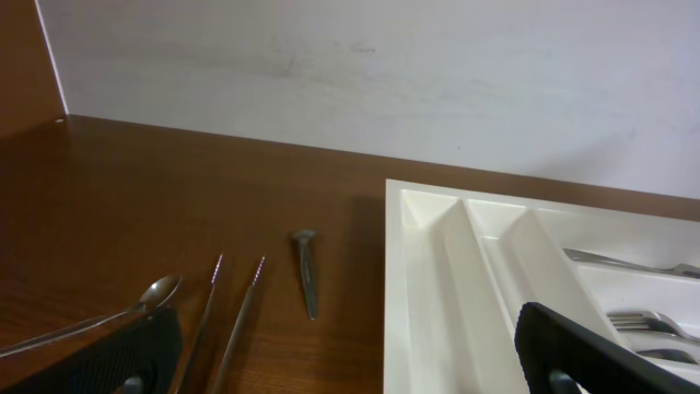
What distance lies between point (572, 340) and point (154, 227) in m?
0.40

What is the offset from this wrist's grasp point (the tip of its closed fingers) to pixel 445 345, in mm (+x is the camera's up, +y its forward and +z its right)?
(-89, 199, 79)

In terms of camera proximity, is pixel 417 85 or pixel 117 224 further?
pixel 417 85

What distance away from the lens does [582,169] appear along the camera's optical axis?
0.61 m

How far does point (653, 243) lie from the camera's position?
1.394 feet

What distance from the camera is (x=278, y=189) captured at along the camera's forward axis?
0.48 meters

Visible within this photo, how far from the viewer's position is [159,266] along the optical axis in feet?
1.09

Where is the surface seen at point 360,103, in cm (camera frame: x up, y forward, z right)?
(15.4, 58.1, 1.4)

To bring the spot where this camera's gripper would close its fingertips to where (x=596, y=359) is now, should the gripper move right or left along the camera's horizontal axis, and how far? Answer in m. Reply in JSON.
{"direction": "right", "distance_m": 0.047}

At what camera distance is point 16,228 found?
1.168ft

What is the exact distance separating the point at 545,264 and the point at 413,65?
1.133 ft

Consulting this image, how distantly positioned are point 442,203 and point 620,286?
0.635ft

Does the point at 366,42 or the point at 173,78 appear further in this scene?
the point at 173,78

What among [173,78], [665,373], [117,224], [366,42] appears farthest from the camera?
[173,78]

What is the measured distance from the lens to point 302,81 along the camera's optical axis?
571 mm

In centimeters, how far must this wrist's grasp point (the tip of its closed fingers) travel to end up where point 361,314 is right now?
22.5

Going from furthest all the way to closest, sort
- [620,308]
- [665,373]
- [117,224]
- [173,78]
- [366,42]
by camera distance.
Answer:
[173,78]
[366,42]
[117,224]
[620,308]
[665,373]

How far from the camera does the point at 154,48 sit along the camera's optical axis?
564mm

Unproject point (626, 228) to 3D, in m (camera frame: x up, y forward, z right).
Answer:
(-0.036, 0.418, 0.327)

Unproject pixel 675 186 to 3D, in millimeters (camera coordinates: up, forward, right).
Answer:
(19, 608, 561)

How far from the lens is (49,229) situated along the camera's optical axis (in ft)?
1.18

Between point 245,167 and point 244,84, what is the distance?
15.3 cm

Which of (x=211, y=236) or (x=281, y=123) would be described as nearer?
(x=211, y=236)

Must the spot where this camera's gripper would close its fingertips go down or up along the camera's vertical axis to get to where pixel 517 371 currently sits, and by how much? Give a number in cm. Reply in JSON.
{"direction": "down", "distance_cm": 8.1}

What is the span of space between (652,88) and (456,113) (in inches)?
11.48

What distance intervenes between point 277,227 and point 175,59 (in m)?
0.36

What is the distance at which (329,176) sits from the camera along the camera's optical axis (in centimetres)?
52.9
